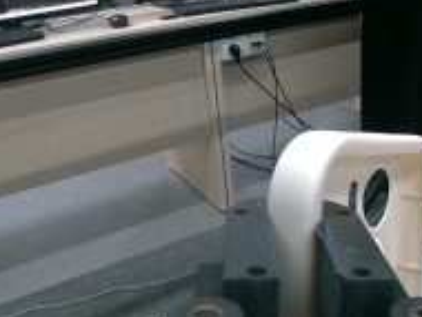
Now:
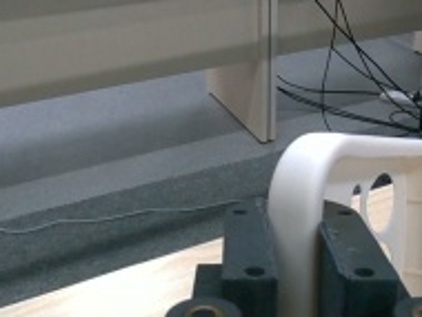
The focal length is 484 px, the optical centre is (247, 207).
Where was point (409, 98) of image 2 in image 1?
hidden
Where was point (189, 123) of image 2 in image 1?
[153, 199]
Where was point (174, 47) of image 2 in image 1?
[132, 134]
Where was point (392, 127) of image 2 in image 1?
hidden
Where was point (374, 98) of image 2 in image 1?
hidden
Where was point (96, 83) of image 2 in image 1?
[61, 173]
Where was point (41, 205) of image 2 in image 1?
[14, 293]
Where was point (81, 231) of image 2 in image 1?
[55, 315]
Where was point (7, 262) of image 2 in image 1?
out of view
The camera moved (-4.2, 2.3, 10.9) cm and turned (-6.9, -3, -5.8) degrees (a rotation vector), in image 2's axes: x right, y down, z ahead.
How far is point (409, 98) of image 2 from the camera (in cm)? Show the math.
In image 1: hidden, so can't triangulate
Estimated depth ~ 197.6 cm
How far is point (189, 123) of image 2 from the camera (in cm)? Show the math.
In image 1: (153, 199)
Lens distortion: small
Without the rotation = (153, 199) rotated by (6.9, 3, 5.8) degrees = (182, 132)
Shift in y = 132 - 123 = 9 px, too small to triangulate
Estimated depth ~ 205.9 cm
